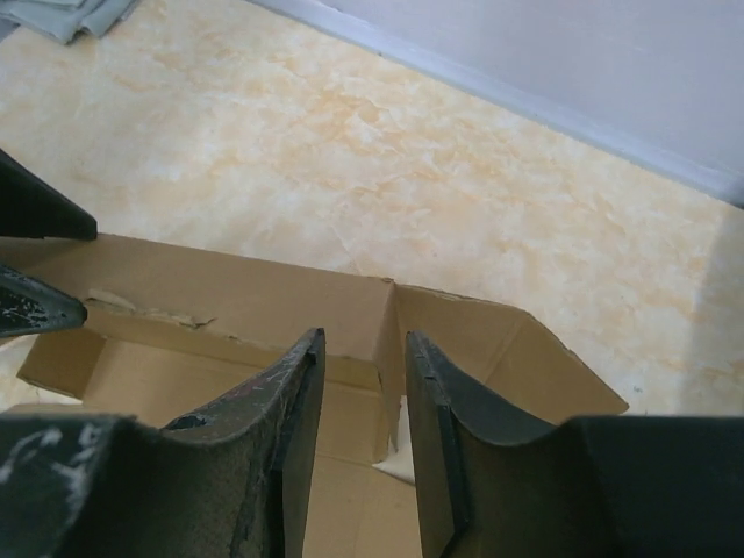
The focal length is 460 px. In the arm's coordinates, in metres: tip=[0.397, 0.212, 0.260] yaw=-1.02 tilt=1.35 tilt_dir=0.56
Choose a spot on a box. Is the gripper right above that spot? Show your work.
Box: at (184, 320)
Going straight down, the gripper lands at: (370, 446)
Offset right in the image ≈ -0.077 m
Offset up in the image ≈ 0.024 m
Image right, in the arm's axes = (cos(yaw), sin(yaw)) = (cos(-1.02), sin(-1.02)) = (0.523, -0.852)
Image up, in the arm's axes = (-sin(yaw), cos(yaw)) = (0.852, 0.523)
Move = offset right × image right + offset up × image up = -0.077 × (0.523, -0.852) + 0.024 × (0.852, 0.523) = (-0.020, 0.078) m
Target = tip + move = (0.397, 0.212) + (-0.020, 0.078) = (0.377, 0.290) m
Distance to move = √((-0.020)² + 0.078²) = 0.081 m
Lined up (within 0.02 m)? 0.081 ≥ 0.02, so no
